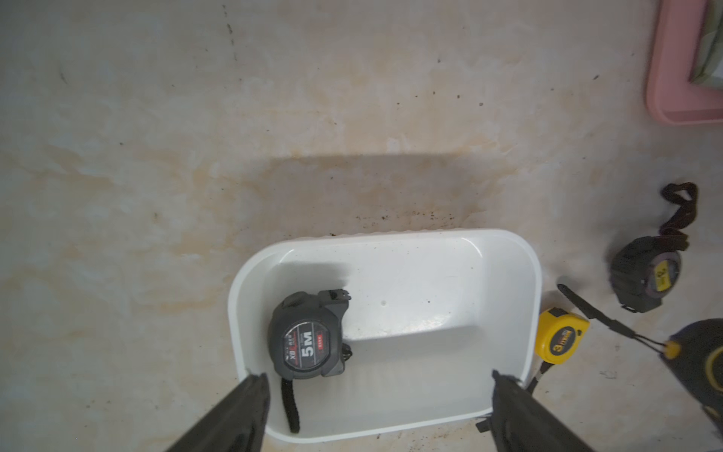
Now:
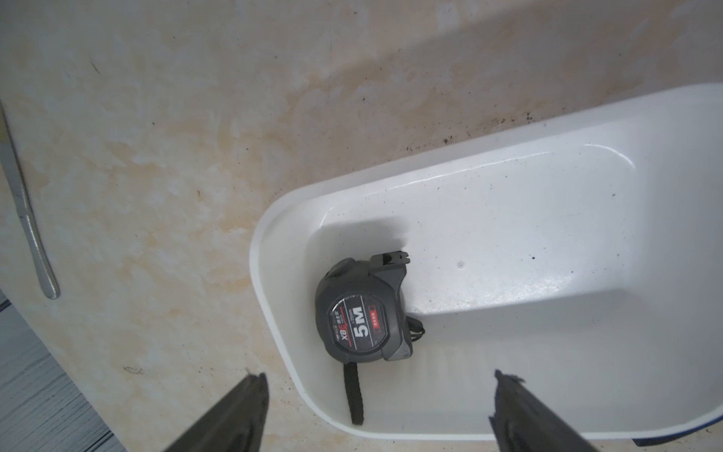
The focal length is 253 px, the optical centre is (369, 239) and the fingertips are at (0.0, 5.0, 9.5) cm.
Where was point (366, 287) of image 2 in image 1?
[317, 316]
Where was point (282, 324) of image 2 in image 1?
[243, 344]
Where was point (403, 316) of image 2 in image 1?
[341, 341]
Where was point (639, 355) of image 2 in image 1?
[481, 366]
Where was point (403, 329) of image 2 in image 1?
[340, 351]
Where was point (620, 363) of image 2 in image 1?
[471, 371]
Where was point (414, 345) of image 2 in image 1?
[345, 364]
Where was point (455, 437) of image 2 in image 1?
[372, 432]
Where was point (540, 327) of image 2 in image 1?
[430, 350]
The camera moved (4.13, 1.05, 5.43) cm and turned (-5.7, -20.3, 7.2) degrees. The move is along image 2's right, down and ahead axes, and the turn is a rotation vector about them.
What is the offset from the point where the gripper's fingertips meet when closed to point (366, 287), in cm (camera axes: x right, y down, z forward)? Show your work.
Same point in image 1: (317, 316)
Lens distortion: small
With the camera's turn undone = (317, 316) rotated by (5.7, 20.3, -7.2) degrees = (416, 289)
Disparity in x = 416 - 366 = 50 px
Pixels from centre = 416 - 369 = 47 px
Depth = (focal length × move right - pixels from centre × move ahead) / disparity = (253 × 4.13 - 47 × 5.43) / 50 = (1044.89 - 255.21) / 50 = 789.68 / 50 = 15.8 cm
Right of the camera ≈ -0.2 cm
Down from the camera ≈ 2.8 cm
From the fingertips = (right, down, depth) - fingertips = (-0.2, 2.8, 15.8) - (0.0, 5.0, 9.5) = (-0.2, -2.2, 6.3) cm
Would closing now pinch that exact spot? no
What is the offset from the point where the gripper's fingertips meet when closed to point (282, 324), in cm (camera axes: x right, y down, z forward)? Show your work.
Same point in image 1: (243, 344)
Lens distortion: small
With the camera's turn undone = (243, 344) rotated by (5.7, 20.3, -7.2) degrees = (354, 315)
Disparity in x = 354 - 282 = 72 px
Pixels from centre = 354 - 369 = -15 px
Depth = (focal length × move right - pixels from centre × move ahead) / disparity = (253 × 4.13 - (-15) × 5.43) / 72 = (1044.89 - (-81.45)) / 72 = 1126.34 / 72 = 15.6 cm
Right of the camera ≈ -5.4 cm
Down from the camera ≈ 4.9 cm
From the fingertips = (right, down, depth) - fingertips = (-5.4, 4.9, 15.6) - (0.0, 5.0, 9.5) = (-5.4, -0.1, 6.1) cm
Would closing now pinch that exact spot? no
